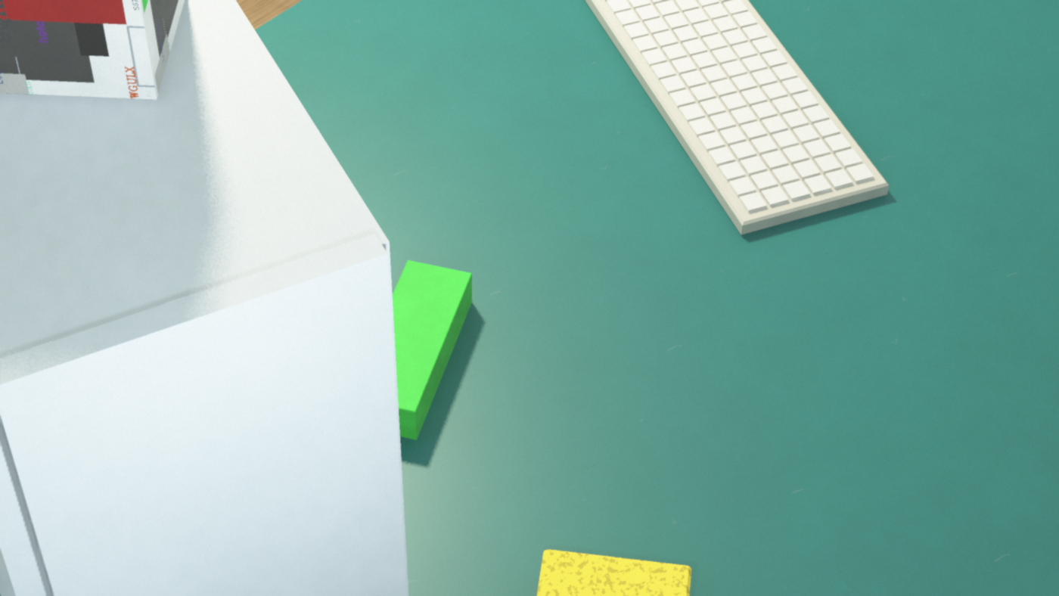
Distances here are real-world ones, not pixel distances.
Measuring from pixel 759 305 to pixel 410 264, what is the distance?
0.872ft

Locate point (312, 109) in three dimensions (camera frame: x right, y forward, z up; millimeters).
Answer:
(-181, 1560, 158)

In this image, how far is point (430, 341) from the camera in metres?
1.341

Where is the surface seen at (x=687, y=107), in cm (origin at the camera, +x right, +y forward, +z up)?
(13.0, 154.3, 15.7)

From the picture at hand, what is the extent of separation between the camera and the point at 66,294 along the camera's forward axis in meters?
0.723

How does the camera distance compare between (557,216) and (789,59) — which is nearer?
(557,216)

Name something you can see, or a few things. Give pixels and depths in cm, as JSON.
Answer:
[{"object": "block", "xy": [425, 335], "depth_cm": 134.5}]

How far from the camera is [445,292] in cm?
137.5

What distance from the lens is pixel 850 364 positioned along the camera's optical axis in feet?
4.511

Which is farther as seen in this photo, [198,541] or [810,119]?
[810,119]

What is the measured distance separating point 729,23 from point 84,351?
1.013 m

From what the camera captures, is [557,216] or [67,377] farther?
[557,216]

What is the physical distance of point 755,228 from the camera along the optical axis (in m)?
1.464

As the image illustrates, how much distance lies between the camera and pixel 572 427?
1329 mm

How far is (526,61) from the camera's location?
1.607 m

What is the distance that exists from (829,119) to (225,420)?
885mm

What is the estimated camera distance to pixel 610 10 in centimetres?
163.5

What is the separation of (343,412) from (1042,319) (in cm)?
77.2
